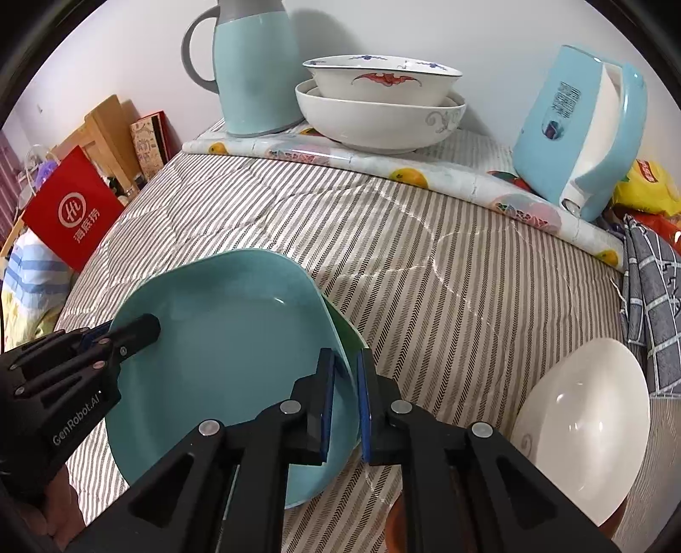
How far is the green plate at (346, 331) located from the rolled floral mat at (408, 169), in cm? 17.4 cm.
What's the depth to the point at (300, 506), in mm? 116 mm.
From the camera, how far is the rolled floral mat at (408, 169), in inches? 8.9 in.
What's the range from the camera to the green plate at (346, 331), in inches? 5.3 in.
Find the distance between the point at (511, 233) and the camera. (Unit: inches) 8.3 in.
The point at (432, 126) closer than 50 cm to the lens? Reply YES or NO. YES.
